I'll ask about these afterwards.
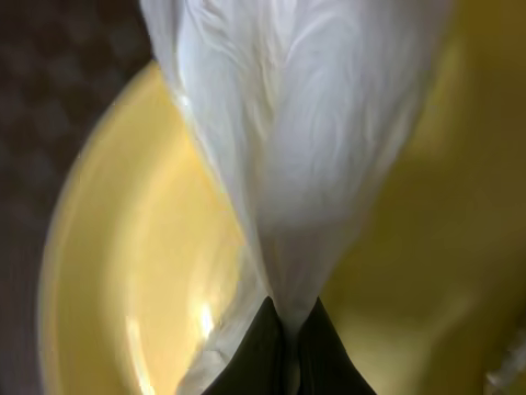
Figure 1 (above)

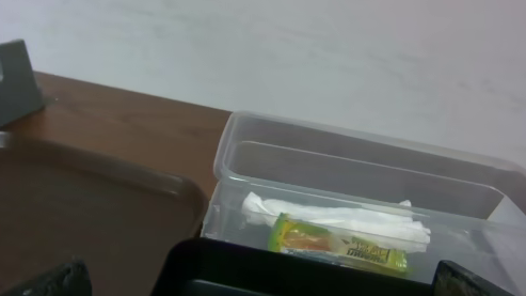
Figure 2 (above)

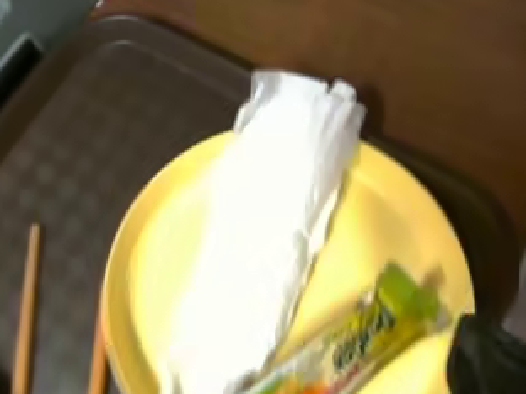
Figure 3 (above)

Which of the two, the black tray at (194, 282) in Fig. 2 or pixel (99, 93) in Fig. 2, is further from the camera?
Pixel (99, 93) in Fig. 2
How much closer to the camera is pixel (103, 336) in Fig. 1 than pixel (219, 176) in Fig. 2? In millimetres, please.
144 millimetres
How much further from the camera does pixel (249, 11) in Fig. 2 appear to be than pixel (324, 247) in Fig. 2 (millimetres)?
Approximately 222 millimetres
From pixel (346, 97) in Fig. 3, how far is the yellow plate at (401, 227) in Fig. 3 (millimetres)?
Approximately 77 millimetres
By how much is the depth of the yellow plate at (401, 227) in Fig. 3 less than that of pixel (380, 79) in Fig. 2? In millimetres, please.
273 millimetres
